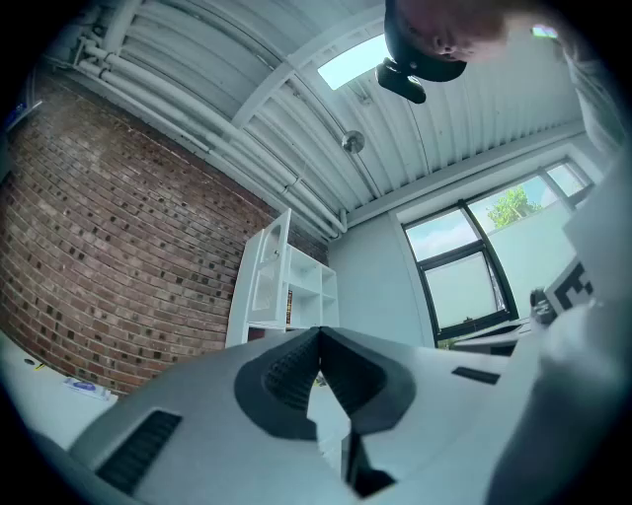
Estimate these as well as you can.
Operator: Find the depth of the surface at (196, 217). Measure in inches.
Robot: ~36.9 in
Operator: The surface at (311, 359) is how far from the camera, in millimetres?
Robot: ~92 mm
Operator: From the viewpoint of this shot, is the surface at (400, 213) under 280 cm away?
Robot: yep
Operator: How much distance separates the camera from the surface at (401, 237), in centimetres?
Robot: ~162.4 cm
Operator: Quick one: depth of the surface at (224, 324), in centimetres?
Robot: ~86.2 cm
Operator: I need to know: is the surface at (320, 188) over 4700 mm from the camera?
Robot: nope
